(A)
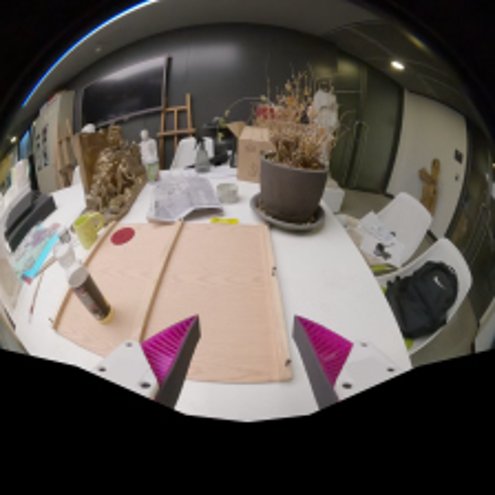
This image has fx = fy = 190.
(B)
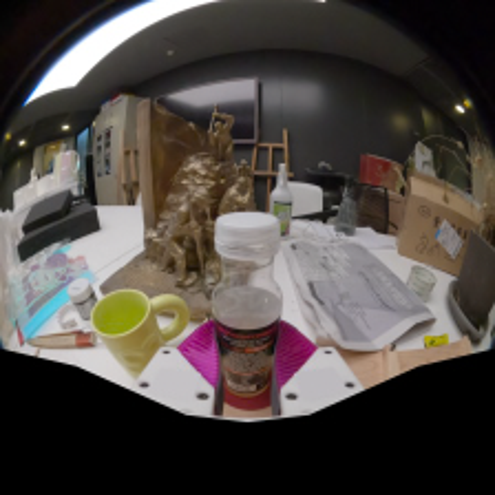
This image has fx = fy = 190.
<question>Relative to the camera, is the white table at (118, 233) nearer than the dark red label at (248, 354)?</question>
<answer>No.</answer>
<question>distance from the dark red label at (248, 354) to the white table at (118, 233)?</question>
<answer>About 29 inches.</answer>
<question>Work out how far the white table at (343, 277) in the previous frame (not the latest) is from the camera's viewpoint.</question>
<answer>About 18 inches.</answer>
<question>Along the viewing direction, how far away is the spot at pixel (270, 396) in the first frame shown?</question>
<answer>About 10 inches.</answer>
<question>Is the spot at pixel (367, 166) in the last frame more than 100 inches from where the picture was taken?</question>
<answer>No.</answer>
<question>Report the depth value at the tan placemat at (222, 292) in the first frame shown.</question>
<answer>About 16 inches.</answer>
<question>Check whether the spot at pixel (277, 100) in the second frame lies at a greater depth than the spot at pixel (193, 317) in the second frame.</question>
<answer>Yes.</answer>
